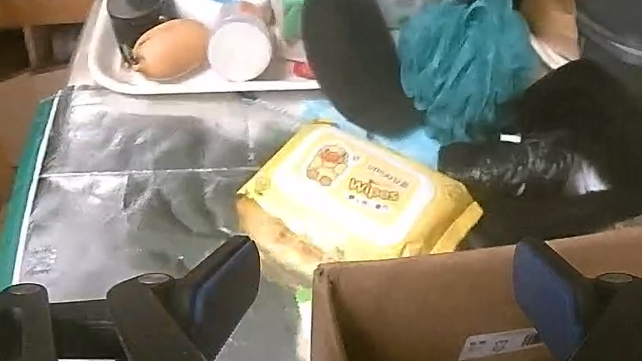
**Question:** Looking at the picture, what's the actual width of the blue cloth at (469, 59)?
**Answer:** 9.9cm

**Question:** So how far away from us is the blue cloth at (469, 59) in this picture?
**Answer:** 40.3cm

